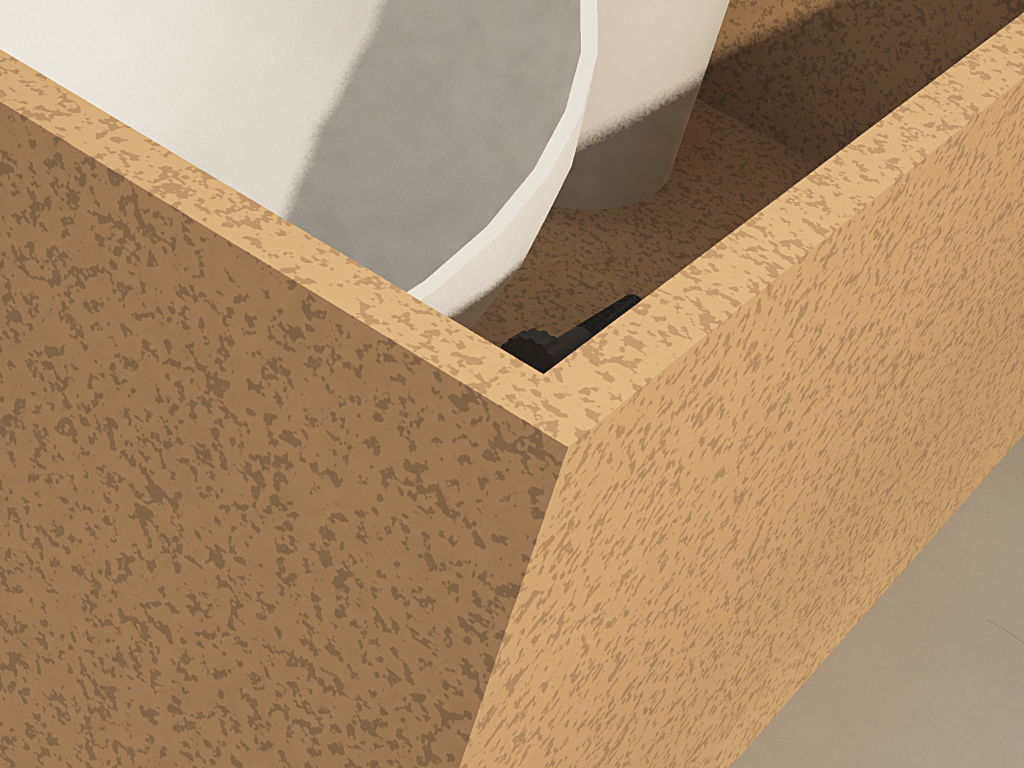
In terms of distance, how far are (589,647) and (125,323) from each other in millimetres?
80

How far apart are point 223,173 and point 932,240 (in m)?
0.169

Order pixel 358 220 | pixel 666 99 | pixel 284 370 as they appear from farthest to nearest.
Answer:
pixel 666 99 > pixel 358 220 > pixel 284 370

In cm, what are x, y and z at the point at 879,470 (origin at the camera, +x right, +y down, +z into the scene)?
(7.1, 1.7, 44.7)

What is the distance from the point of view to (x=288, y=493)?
0.959 ft

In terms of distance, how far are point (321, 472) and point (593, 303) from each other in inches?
12.34

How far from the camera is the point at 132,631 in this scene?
320 mm

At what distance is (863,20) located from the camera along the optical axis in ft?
2.162

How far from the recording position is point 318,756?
310 millimetres

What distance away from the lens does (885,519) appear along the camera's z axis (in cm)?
48.3

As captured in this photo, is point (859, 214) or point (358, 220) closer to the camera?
point (859, 214)

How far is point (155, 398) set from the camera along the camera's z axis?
0.299 m

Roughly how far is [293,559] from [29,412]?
4.5 centimetres

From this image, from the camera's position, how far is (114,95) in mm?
494

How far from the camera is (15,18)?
491mm

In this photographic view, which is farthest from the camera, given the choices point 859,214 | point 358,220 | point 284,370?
point 358,220

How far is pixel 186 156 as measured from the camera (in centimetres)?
48.8

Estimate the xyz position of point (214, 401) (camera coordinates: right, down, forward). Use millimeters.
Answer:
(-38, 2, 293)

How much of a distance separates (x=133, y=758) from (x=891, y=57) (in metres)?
0.394

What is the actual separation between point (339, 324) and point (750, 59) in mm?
428

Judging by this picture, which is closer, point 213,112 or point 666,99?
point 213,112

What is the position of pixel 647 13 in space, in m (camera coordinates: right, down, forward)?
(0.035, -0.096, 0.596)

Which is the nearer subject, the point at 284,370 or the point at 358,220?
the point at 284,370
